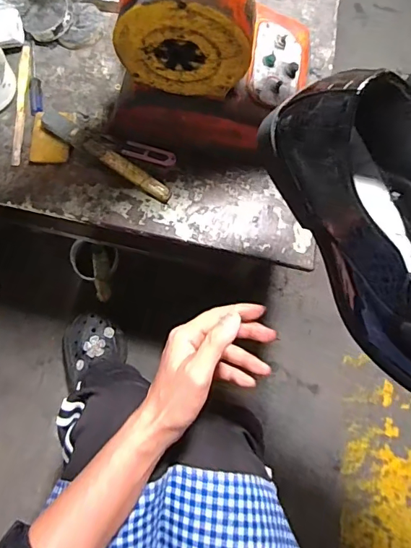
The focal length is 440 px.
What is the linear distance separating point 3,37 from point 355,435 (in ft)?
2.851

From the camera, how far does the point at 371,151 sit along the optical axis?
33.0 centimetres

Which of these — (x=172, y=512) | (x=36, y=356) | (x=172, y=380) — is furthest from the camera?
(x=36, y=356)

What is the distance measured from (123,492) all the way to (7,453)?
0.574 metres

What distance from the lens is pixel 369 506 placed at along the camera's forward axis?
88.6 cm

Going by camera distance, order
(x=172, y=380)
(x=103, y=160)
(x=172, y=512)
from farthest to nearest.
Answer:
(x=103, y=160), (x=172, y=512), (x=172, y=380)

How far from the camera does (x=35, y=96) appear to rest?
0.522 meters

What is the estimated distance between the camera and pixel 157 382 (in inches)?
15.20

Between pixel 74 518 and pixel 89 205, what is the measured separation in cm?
30.5

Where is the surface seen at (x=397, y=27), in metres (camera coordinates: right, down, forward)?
(0.449, -0.585, 0.991)

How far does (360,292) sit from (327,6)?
469mm

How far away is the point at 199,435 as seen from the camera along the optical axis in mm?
458

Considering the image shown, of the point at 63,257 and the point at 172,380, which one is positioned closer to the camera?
the point at 172,380

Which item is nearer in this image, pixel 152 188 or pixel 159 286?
pixel 152 188

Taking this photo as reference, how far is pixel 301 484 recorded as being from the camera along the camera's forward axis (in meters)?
0.882

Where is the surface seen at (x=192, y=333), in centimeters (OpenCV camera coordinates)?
(-1.5, 4.3, 39.1)

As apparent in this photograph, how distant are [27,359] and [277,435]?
0.466 m

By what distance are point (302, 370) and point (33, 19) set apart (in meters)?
0.765

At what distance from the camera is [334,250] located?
0.332 metres

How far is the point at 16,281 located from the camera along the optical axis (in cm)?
85.0

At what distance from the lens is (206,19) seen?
0.330 meters

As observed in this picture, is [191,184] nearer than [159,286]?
Yes

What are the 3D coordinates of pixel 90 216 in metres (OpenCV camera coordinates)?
(-0.141, -0.073, 0.514)
